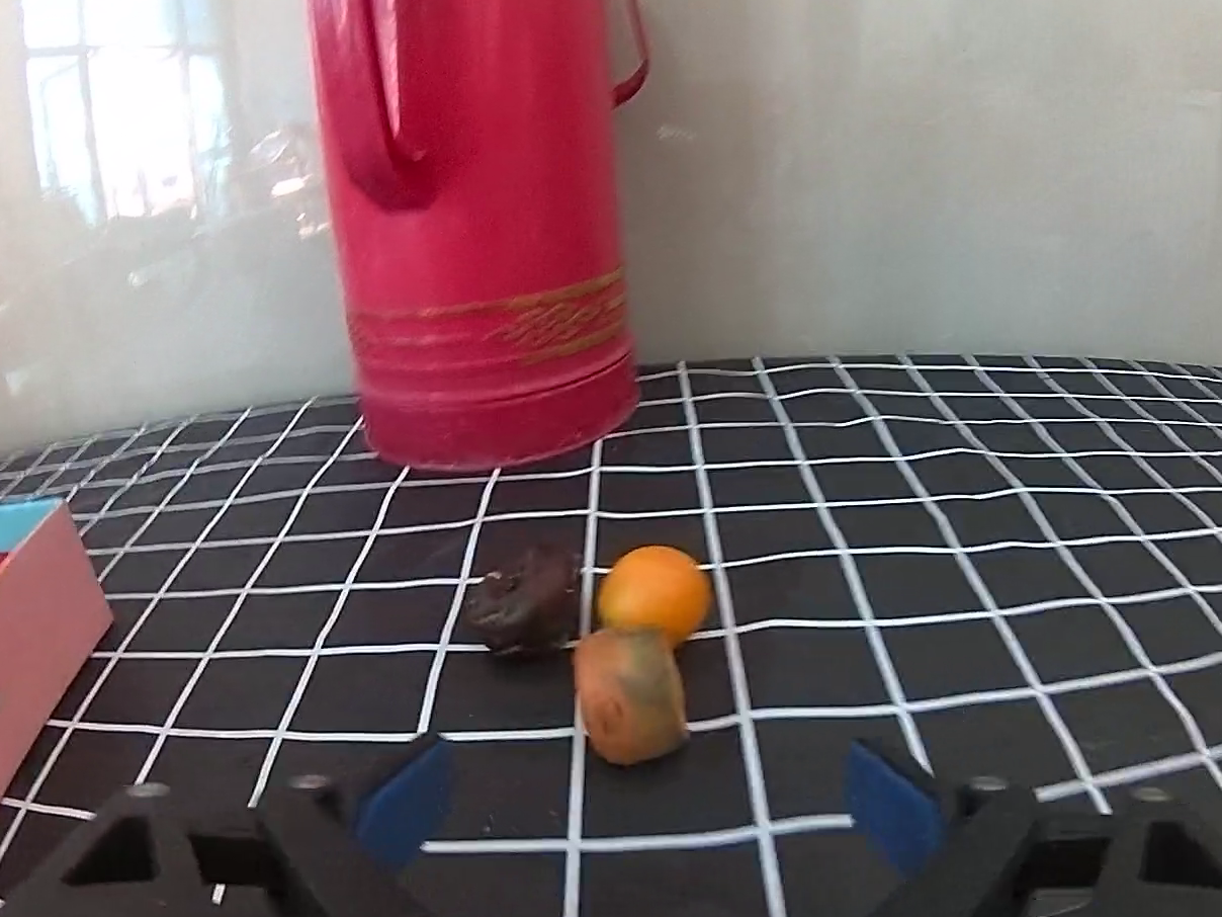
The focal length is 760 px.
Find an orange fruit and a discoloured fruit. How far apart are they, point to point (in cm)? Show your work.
Orange fruit: pixel (655, 593), depth ~ 20.9 cm
Discoloured fruit: pixel (627, 697), depth ~ 17.7 cm
Difference in the image plane ~ 2.5 cm
Depth difference = 20.9 - 17.7 = 3.2 cm
Distance = sqrt(difference in the image plane**2 + depth difference**2) = sqrt(2.5**2 + 3.2**2) = 4.1 cm
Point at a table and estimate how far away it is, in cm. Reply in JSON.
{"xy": [1025, 588], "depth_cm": 24.2}
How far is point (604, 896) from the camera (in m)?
0.157
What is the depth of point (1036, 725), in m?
0.190
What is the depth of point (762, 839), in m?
0.167
